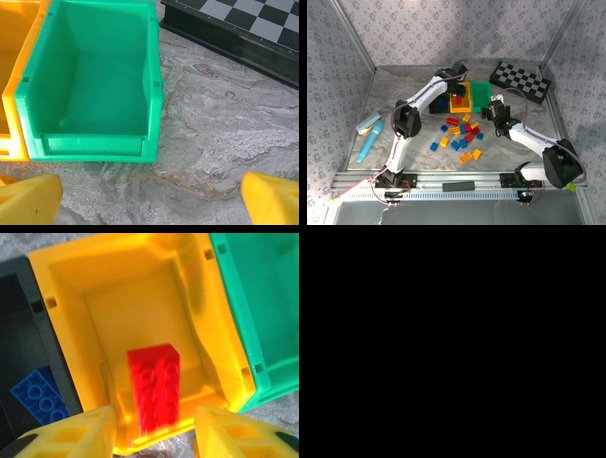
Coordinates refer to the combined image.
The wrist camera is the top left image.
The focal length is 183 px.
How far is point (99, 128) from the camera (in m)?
0.22
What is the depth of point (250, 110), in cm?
24.5
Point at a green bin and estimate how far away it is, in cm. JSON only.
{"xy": [89, 143], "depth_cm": 16.9}
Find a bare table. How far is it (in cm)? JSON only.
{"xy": [210, 122], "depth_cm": 23.4}
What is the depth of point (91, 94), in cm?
24.0
